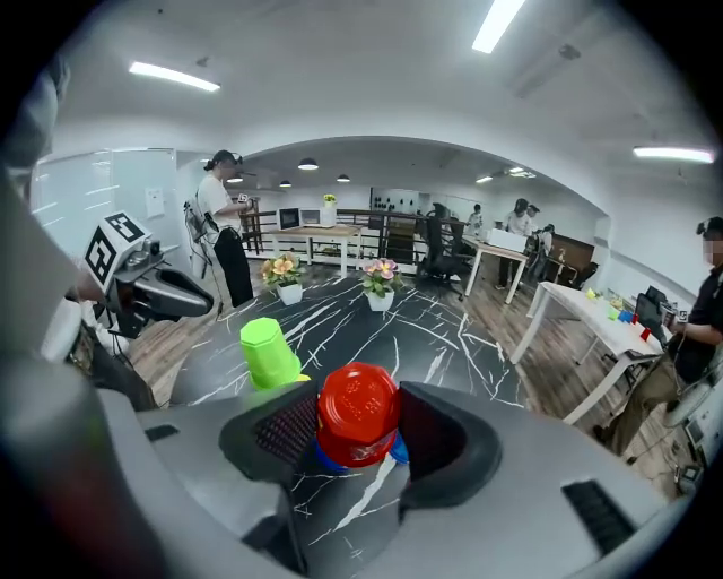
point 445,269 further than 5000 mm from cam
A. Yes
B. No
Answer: B
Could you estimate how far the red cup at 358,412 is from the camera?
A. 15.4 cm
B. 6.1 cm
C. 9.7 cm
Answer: C
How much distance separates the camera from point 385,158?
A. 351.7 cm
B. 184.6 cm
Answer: A
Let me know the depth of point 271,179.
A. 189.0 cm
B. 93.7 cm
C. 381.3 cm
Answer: C
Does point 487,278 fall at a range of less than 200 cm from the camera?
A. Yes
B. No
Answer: B
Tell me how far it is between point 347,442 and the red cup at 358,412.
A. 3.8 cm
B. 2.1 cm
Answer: B
